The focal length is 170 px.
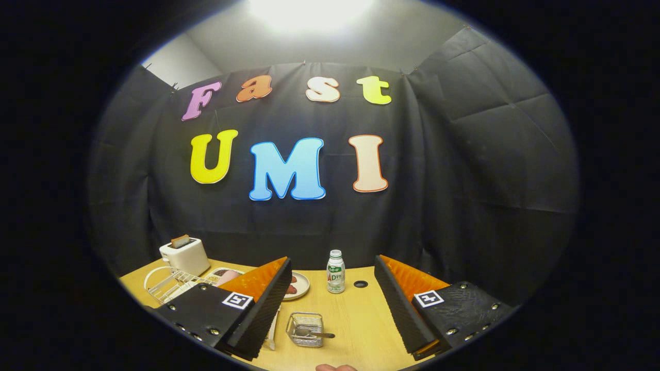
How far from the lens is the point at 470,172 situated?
1.708 feet

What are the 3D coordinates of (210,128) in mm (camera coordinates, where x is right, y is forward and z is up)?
(-660, 654, 389)

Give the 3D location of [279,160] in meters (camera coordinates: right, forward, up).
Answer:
(-0.243, 0.700, 0.160)

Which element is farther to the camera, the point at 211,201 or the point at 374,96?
the point at 374,96

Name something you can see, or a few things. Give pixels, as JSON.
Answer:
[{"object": "desk", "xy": [361, 319]}]

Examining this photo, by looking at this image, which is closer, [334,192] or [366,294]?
[366,294]

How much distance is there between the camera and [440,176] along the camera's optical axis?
2.251 feet

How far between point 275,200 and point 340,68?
0.945 meters

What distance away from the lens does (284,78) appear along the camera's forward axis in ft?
2.339

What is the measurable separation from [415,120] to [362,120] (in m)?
0.300

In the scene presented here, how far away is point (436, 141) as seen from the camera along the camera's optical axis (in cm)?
68.5

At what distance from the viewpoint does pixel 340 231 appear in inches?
28.47

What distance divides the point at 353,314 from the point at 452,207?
62.5 cm

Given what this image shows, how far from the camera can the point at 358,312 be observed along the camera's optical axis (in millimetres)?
381

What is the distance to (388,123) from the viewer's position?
0.764 meters

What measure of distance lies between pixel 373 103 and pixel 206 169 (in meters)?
0.936

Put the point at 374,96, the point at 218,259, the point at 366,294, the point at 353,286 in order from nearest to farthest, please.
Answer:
1. the point at 366,294
2. the point at 353,286
3. the point at 218,259
4. the point at 374,96

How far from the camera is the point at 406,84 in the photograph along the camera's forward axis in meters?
0.770
